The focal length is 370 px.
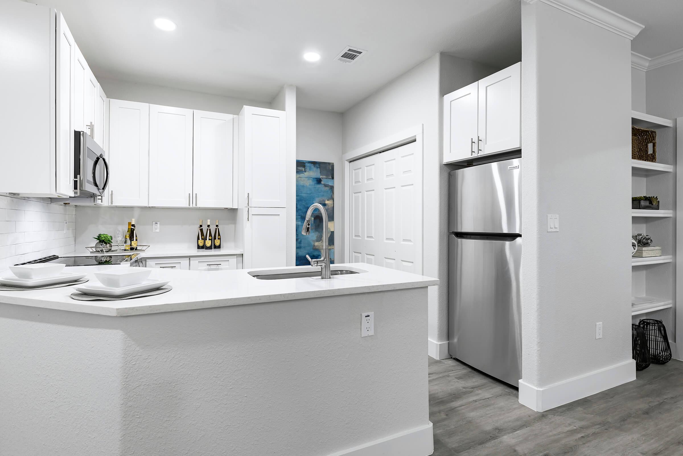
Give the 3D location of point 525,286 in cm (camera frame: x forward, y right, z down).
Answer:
(241, 120, 38)

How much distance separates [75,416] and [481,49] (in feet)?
11.7

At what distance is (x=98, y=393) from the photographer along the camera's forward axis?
52.5 inches

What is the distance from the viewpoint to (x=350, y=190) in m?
4.80

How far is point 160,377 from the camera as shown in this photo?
1367 millimetres

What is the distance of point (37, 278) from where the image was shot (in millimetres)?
1553

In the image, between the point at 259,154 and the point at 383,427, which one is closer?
the point at 383,427

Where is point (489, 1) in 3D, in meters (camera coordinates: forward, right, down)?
(2.48, 0.99, -1.51)

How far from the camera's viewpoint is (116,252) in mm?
3527

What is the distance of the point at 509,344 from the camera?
8.50ft

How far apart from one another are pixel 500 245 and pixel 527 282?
345mm

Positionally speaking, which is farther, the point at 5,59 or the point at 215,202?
the point at 215,202

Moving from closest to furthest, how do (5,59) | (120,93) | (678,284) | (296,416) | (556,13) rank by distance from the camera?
1. (296,416)
2. (5,59)
3. (556,13)
4. (678,284)
5. (120,93)

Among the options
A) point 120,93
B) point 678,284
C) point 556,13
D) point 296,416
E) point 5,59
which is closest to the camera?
point 296,416

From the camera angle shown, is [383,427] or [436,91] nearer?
[383,427]

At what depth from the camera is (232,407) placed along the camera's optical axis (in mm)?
1479

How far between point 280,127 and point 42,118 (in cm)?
214

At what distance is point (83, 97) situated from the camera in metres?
2.70

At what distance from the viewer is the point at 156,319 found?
53.4 inches

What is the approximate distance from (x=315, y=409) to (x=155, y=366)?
688mm

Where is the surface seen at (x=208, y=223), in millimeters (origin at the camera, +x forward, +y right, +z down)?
(4121, -1477, -55)

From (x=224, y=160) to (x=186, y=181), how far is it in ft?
1.47

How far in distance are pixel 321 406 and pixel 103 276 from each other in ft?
3.41
